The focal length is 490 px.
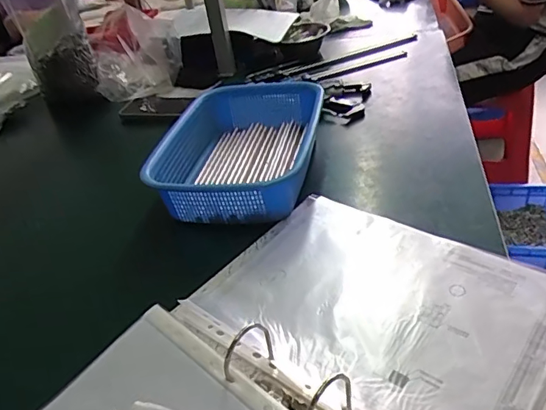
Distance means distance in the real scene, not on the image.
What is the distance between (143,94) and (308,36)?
0.365 metres

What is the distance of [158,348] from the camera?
41.5cm

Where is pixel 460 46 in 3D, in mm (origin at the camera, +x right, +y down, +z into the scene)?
(547, -462, 1421)

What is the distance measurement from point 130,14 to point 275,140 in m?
0.472

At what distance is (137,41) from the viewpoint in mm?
1012

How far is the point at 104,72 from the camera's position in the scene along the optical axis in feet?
3.184

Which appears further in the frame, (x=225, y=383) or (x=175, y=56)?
(x=175, y=56)

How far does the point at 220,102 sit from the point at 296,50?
0.316 meters

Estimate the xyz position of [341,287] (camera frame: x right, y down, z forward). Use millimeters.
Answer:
(69, 83, 490)

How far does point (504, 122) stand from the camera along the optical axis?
171.3cm

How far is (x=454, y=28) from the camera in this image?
56.44 inches

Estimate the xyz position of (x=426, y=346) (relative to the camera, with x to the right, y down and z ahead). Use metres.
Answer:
(0.132, 0.122, 0.418)

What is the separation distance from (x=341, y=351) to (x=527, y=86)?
4.478 ft

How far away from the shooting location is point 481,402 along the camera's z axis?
369 mm

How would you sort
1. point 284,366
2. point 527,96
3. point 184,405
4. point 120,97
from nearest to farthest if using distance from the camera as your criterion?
1. point 184,405
2. point 284,366
3. point 120,97
4. point 527,96

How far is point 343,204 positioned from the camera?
1.964 ft

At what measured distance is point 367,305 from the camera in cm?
46.5

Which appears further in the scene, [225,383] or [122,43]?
[122,43]

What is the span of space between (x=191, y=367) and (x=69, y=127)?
77.4 centimetres

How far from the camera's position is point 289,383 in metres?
0.404

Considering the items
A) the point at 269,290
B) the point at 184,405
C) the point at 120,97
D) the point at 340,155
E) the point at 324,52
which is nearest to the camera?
the point at 184,405

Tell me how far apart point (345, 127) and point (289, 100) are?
10.0 cm

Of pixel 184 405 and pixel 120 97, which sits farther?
pixel 120 97
